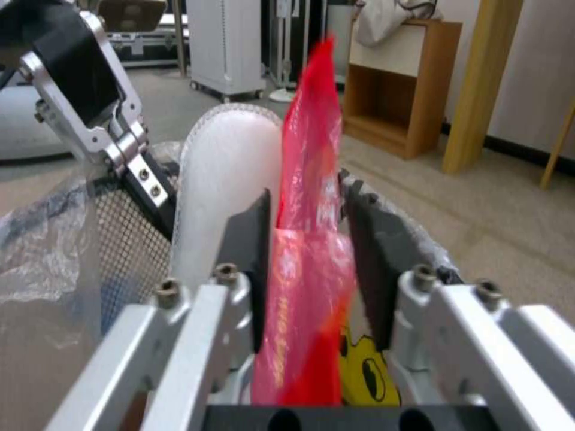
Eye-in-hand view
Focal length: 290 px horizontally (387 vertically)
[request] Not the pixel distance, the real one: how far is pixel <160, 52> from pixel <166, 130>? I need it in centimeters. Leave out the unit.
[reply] 183.3
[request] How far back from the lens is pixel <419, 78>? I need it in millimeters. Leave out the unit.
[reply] 1250
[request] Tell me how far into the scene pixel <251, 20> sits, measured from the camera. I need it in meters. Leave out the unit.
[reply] 1.942
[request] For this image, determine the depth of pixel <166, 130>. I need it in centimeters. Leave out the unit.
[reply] 154.1
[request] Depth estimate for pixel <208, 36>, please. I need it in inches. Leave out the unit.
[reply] 78.4
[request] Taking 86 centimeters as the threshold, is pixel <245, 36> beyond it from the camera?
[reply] yes
